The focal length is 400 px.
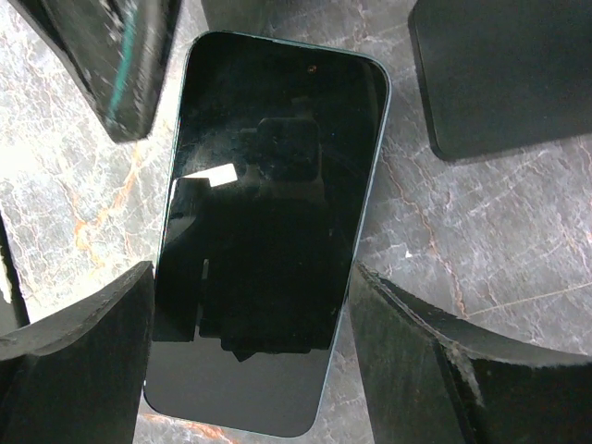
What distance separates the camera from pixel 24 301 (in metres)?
0.195

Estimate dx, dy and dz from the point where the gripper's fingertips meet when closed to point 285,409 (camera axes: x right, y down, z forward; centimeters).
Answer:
(1.2, 5.6, 0.8)

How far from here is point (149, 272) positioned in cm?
12.7

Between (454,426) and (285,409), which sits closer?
(454,426)

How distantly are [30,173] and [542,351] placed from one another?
0.218 metres

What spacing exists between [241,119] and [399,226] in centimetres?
8.8

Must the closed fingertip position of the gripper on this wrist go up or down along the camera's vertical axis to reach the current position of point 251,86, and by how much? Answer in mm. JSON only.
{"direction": "up", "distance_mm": 63}

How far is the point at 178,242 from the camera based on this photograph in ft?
0.464

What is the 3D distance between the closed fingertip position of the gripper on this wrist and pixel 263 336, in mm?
26

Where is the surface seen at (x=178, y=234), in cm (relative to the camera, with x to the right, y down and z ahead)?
(-4.3, 0.5, 14.1)

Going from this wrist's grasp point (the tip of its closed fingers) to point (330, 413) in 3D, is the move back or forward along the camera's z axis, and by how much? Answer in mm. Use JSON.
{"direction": "forward", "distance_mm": 41}

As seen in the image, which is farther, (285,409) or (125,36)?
(285,409)

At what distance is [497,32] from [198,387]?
0.187 metres

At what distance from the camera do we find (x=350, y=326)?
0.614ft

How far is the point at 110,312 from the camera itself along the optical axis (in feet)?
0.305

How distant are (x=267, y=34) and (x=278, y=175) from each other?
0.081m

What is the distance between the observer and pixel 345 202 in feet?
0.469

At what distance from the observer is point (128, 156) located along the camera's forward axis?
0.616 feet

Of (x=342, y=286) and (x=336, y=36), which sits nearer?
(x=342, y=286)

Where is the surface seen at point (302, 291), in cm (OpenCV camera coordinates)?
(0.2, 2.6, 14.8)

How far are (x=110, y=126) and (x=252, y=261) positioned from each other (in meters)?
0.066

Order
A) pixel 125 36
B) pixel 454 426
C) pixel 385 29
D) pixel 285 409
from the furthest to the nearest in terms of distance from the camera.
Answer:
pixel 385 29 > pixel 285 409 > pixel 125 36 > pixel 454 426

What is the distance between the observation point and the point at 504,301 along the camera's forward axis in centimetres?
18.3

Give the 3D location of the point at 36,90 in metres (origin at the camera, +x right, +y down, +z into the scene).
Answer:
(-0.130, -0.066, 0.188)

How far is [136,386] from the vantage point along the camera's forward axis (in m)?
0.115

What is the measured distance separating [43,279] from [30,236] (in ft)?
0.077

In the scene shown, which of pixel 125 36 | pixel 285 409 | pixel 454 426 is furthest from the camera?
pixel 285 409
